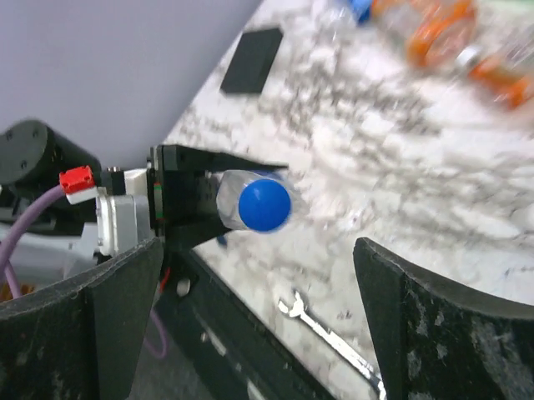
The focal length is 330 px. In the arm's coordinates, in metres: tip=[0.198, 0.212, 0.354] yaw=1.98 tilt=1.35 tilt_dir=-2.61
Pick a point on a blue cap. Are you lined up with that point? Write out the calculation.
Blue cap: pixel (264, 206)
Going straight down, the gripper lands at: (394, 317)
Error right in the picture ≈ -0.006 m
Error up in the picture ≈ 0.028 m
Picture right, in the arm's axes = (cos(yaw), sin(yaw)) = (cos(1.98), sin(1.98)) = (-0.398, 0.917)
Picture up, in the arm's axes = (-sin(yaw), cos(yaw)) = (-0.917, -0.398)
Move = error right × picture right + error up × picture up = -0.006 × (-0.398, 0.917) + 0.028 × (-0.917, -0.398) = (-0.023, -0.017) m
Target = tip + move = (0.198, 0.212) + (-0.023, -0.017) = (0.175, 0.195) m
Length of the move = √((-0.023)² + (-0.017)²) = 0.029 m
Lined up (within 0.02 m)? 0.029 ≥ 0.02, so no
